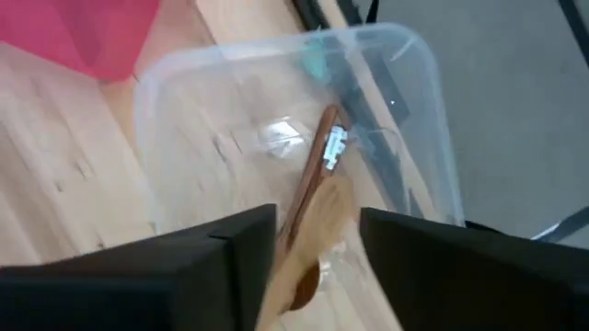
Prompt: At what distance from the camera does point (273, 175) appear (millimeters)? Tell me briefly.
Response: The depth is 333 millimeters.

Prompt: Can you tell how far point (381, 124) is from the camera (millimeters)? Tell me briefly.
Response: 331 millimeters, roughly.

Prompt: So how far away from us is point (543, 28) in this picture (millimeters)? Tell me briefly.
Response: About 1310 millimeters.

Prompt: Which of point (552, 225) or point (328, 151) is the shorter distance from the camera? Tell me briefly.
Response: Going with point (328, 151).

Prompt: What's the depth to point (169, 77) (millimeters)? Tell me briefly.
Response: It's roughly 321 millimeters from the lens.

